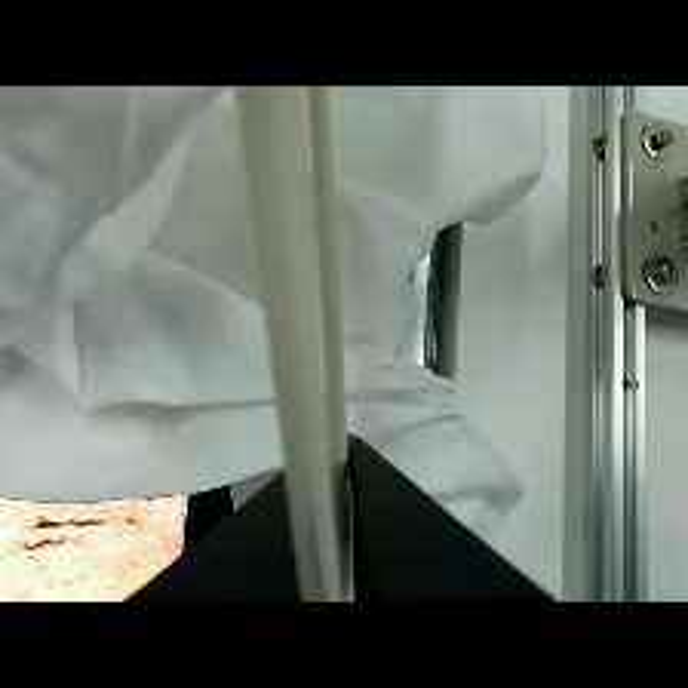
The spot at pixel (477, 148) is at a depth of 27.4 cm.
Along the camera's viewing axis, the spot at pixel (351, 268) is 25.7 cm out.
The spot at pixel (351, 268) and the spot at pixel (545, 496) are 14.6 cm apart.
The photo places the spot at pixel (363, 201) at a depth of 25.5 cm.
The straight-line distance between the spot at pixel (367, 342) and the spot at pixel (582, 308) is 13.7 cm.
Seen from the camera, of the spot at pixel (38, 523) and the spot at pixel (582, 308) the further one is the spot at pixel (582, 308).
